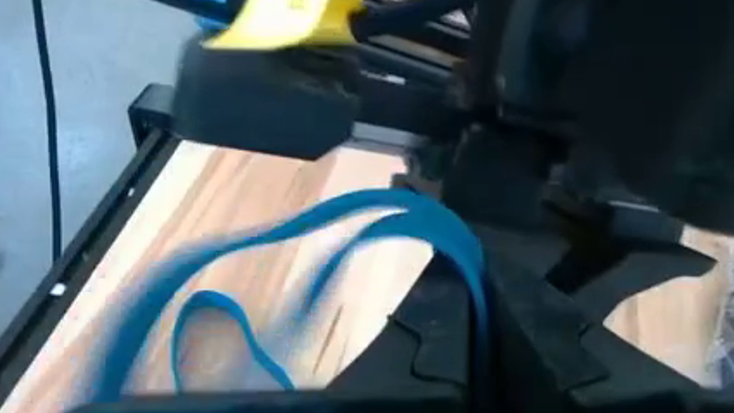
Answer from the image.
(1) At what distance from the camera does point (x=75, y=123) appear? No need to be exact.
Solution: Maybe 124 centimetres.
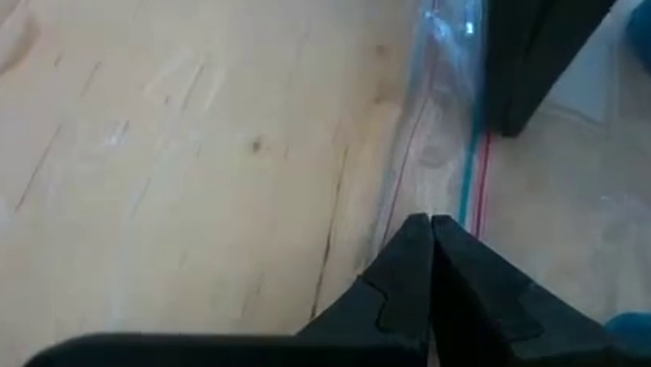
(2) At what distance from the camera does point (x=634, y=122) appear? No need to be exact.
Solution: Maybe 12 centimetres.
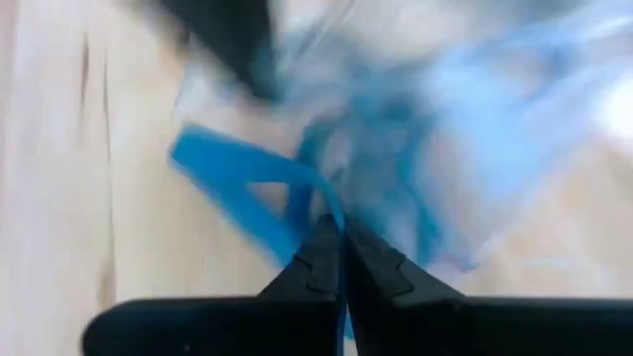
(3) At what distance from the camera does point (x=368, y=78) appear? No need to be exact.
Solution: Maybe 19 centimetres.
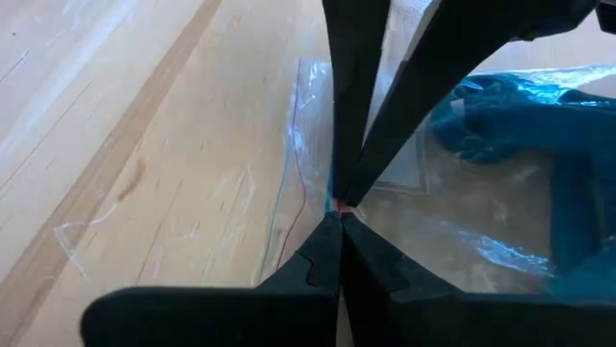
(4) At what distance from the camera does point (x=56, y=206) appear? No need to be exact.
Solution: Maybe 10 centimetres.
